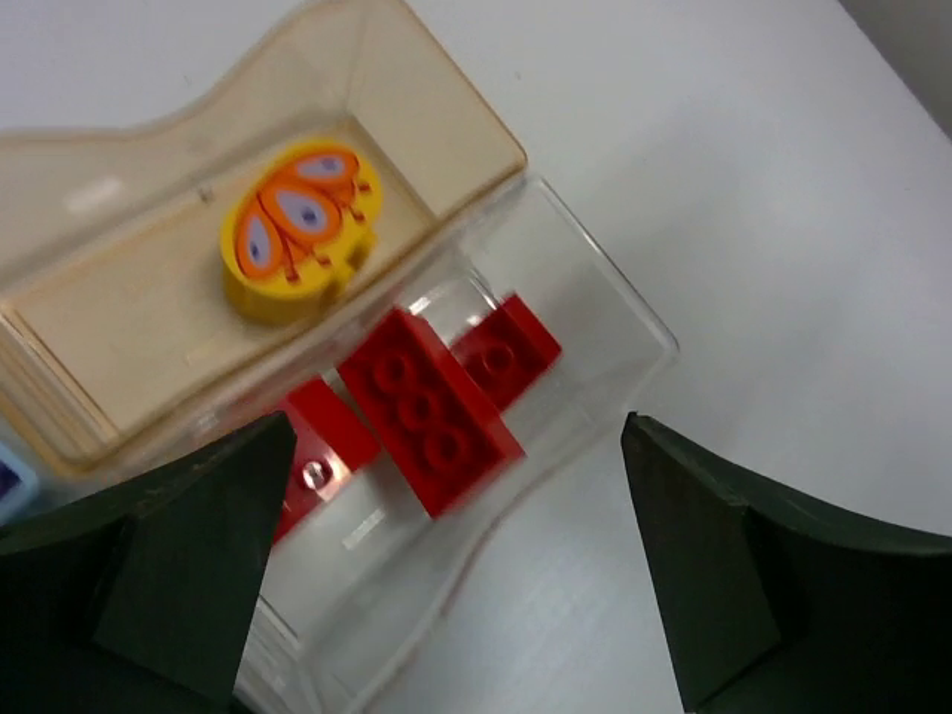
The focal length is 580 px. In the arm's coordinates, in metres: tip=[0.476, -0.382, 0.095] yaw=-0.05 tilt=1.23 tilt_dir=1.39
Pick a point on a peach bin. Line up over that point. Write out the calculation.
Peach bin: pixel (446, 119)
Going straight down, the gripper lands at: (418, 456)
Offset right in the picture ≈ 0.015 m
Offset up in the picture ≈ 0.158 m
Picture right, in the arm's axes = (cos(yaw), sin(yaw)) = (cos(-0.05), sin(-0.05)) = (0.999, -0.050)
Picture up, in the arm's axes = (-sin(yaw), cos(yaw)) = (0.050, 0.999)
Move = offset right · picture right + offset up · picture up = 0.015 · (0.999, -0.050) + 0.158 · (0.050, 0.999) = (0.023, 0.157) m
Goal = tip + move = (0.476, -0.382) + (0.023, 0.157) = (0.499, -0.225) m
Distance to move = √(0.023² + 0.157²) = 0.159 m
Lined up to begin with (within 0.02 m)? 0.159 ≥ 0.02, so no
